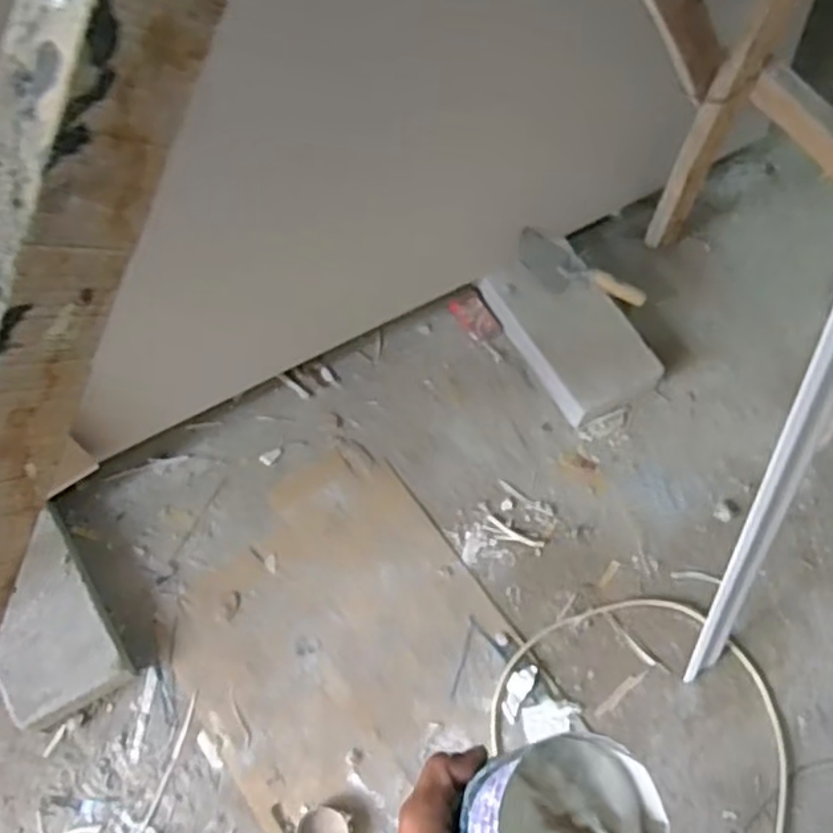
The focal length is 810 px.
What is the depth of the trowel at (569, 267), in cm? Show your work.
Edge pixels: (523, 230), (641, 307)
Physical span ≈ 28.4 cm
Span in the image = √((641 − 523)² + (307 − 230)²) = 141 px
Distance = focal length × physical span ÷ span in the image = 810 × 28.4 ÷ 141 = 163.1 cm
